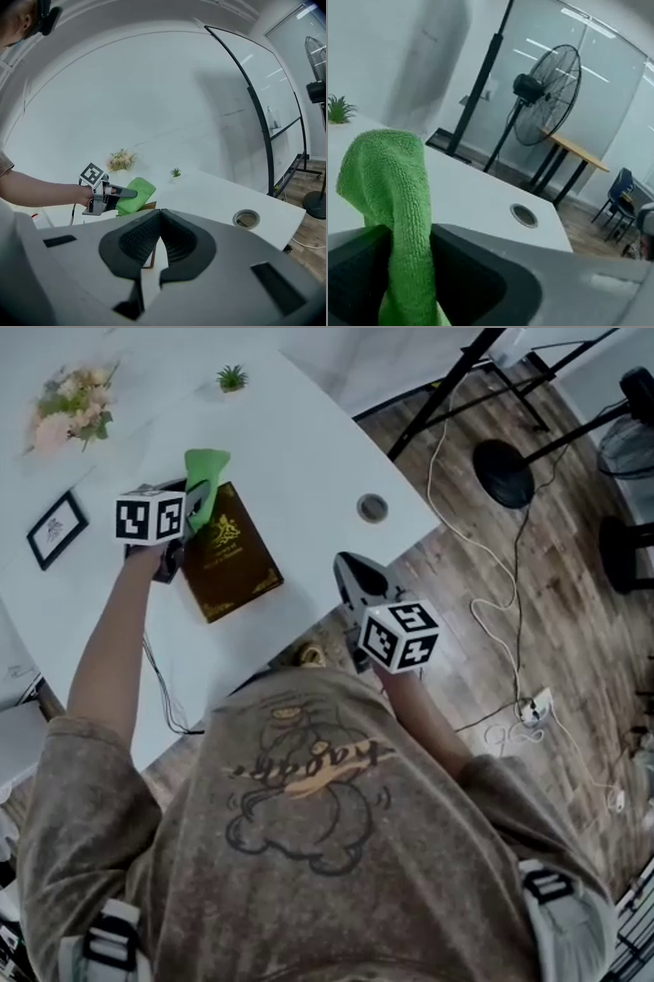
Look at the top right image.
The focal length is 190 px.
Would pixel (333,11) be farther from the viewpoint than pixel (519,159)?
No

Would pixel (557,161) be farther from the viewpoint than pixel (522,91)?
Yes

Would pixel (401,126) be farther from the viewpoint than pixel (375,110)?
Yes

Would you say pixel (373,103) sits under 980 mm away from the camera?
Yes

